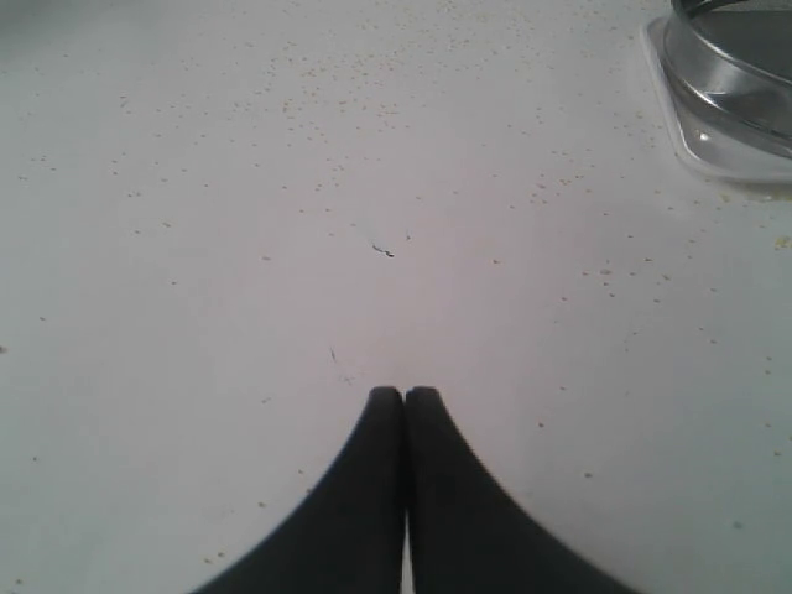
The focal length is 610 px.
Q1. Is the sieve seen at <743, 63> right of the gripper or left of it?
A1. right

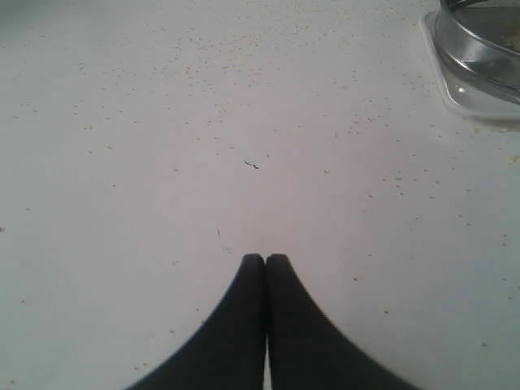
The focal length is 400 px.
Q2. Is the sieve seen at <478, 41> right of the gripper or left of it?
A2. right

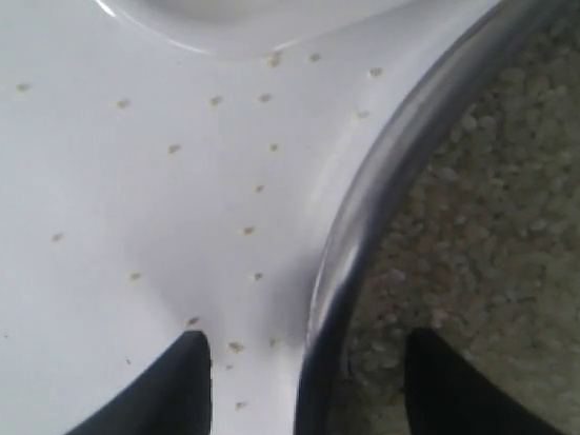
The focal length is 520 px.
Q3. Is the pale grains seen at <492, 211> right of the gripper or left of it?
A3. right

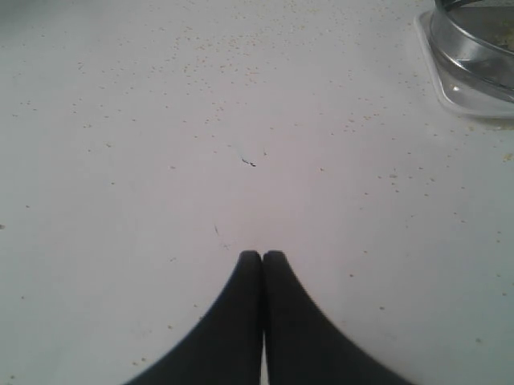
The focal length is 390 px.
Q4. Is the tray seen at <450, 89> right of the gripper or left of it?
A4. right

